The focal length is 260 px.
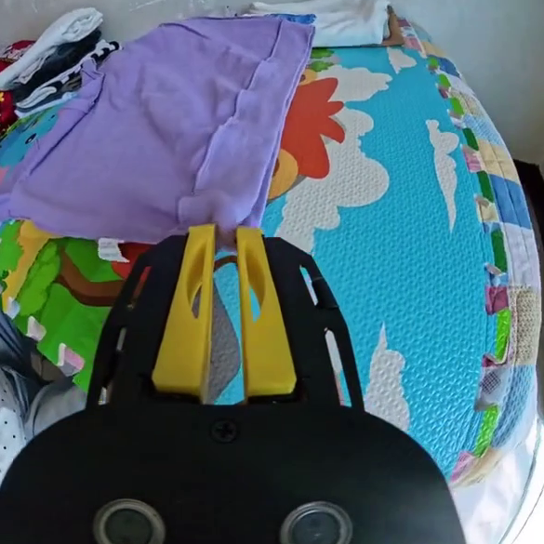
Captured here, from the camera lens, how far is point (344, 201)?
0.281m

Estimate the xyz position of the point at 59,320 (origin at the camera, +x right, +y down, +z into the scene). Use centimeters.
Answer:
(-26.1, 7.3, 26.1)

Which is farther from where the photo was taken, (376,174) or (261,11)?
(261,11)

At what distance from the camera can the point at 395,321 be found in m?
0.224

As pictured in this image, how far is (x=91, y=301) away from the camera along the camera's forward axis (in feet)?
0.873

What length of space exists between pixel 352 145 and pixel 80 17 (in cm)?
105.1

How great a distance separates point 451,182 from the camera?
27.2 cm

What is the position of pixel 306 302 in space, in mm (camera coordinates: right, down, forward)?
(11, 10, 85)

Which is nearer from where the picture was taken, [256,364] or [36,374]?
[256,364]

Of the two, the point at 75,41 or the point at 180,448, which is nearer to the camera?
the point at 180,448

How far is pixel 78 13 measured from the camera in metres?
0.447

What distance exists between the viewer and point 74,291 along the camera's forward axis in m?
0.274

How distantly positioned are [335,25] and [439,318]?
2.040ft

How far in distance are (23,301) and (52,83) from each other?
32.80 inches

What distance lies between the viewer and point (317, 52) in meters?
0.465

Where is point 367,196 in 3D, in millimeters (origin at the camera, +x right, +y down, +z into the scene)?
(110, -80, 279)

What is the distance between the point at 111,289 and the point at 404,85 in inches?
22.08

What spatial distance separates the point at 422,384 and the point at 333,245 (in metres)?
0.153

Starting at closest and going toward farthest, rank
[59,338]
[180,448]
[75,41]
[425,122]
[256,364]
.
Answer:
[180,448], [256,364], [59,338], [425,122], [75,41]

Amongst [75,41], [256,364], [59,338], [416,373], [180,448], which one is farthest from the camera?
[75,41]

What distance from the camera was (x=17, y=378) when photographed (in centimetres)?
41.5

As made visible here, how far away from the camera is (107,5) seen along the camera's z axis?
1.802 feet

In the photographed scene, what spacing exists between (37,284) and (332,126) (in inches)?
19.41
